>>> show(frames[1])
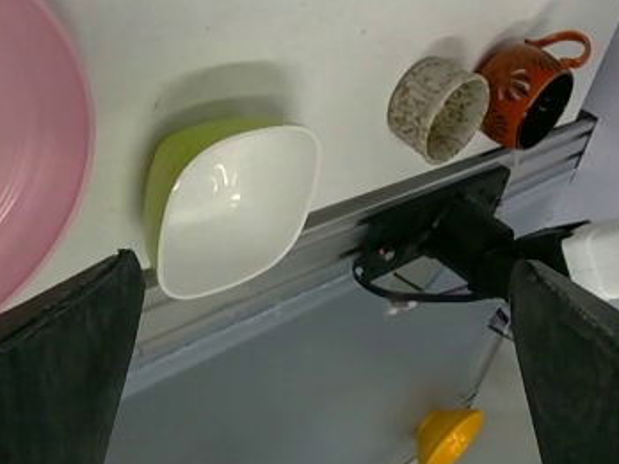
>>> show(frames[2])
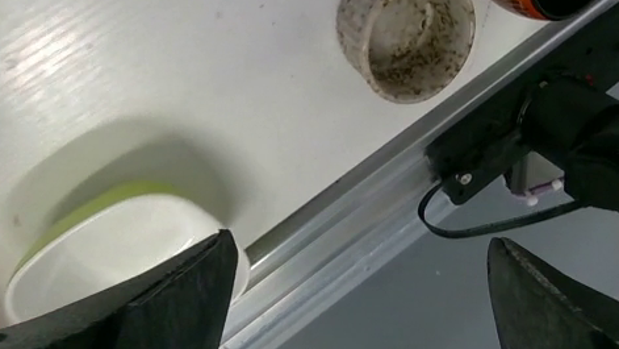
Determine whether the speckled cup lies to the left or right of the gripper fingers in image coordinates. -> Right
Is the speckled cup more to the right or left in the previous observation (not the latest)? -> Right
